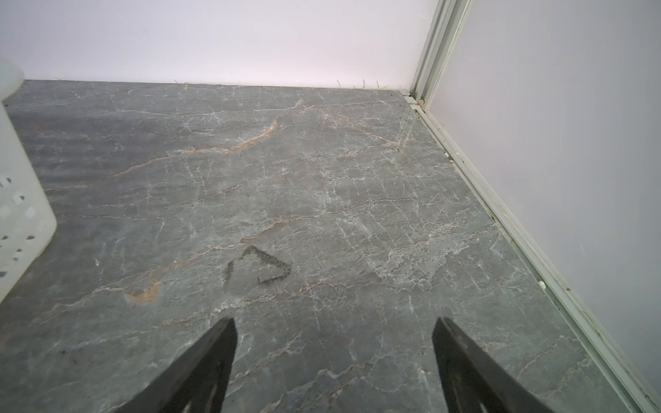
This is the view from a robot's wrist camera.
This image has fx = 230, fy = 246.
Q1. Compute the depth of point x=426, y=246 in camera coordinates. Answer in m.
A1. 0.21 metres, roughly.

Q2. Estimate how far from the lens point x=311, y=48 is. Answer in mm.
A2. Looks like 369 millimetres.

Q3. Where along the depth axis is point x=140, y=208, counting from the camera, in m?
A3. It's 0.20 metres away.

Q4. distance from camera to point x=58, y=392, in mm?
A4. It's about 126 millimetres away.

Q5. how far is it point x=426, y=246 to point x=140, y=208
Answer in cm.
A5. That's roughly 25 centimetres.

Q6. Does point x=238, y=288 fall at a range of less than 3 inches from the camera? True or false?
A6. False

